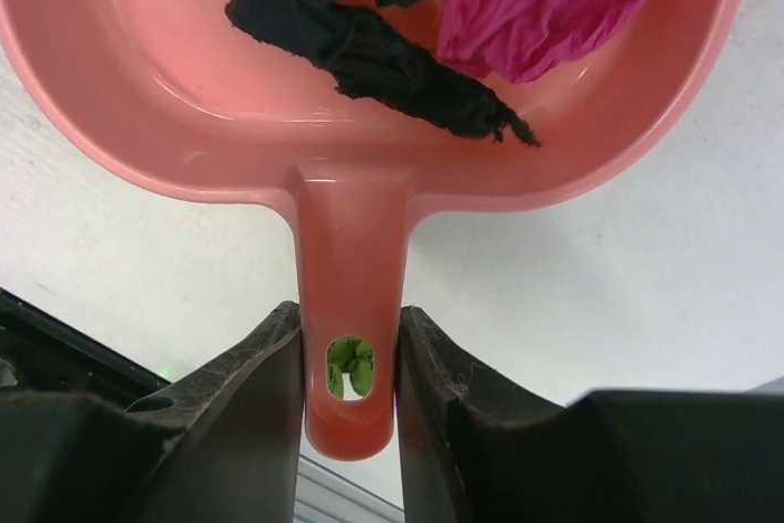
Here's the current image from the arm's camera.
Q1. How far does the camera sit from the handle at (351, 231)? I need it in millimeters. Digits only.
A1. 109

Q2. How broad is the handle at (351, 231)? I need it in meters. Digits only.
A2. 0.024

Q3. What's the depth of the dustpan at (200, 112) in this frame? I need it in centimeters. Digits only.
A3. 12.6

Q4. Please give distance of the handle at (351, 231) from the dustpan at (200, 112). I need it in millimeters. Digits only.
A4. 53

